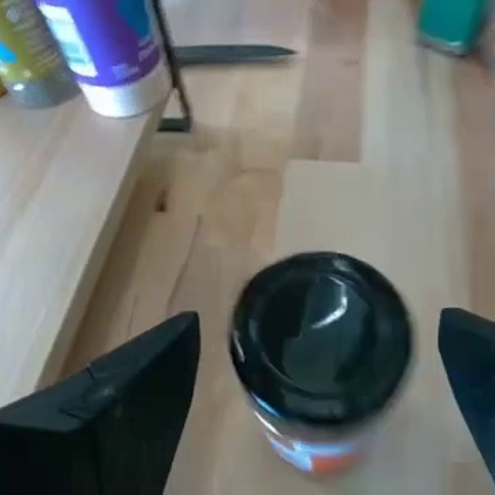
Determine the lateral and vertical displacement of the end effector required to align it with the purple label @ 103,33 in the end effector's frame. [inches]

Go 3.4 inches left and 3.1 inches up.

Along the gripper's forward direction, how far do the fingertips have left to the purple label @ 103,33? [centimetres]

Approx. 12.3 centimetres.

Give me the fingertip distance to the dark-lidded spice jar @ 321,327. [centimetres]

0.5 centimetres.

